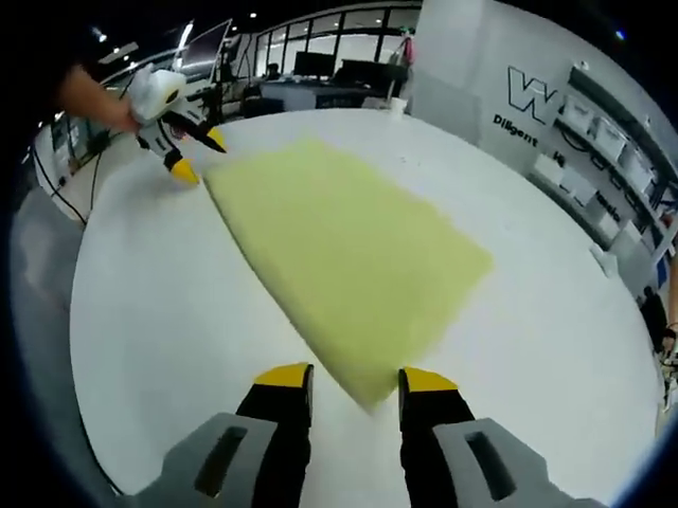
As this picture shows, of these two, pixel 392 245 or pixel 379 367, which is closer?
pixel 379 367

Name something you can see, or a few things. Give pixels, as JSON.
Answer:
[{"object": "table", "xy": [159, 349]}]

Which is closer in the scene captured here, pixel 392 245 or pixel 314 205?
pixel 392 245

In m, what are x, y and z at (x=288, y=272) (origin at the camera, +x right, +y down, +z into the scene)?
(-0.052, 0.006, 0.179)

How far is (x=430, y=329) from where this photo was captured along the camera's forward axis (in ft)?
0.539

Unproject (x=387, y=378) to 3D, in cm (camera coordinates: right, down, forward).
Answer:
(2.4, 7.6, 13.5)

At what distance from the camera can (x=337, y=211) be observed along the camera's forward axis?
244 millimetres

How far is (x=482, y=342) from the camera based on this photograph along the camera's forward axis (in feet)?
0.541

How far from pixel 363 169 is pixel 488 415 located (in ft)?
1.139

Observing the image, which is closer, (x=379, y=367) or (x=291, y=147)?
(x=379, y=367)

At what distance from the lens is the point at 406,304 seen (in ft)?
0.578

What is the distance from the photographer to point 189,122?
0.210 m

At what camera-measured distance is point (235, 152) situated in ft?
1.101

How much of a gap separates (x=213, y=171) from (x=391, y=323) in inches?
13.11

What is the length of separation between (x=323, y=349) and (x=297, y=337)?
21mm

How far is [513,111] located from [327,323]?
8.621 ft

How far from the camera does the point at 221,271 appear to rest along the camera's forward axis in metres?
0.171

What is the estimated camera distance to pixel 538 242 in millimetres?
307
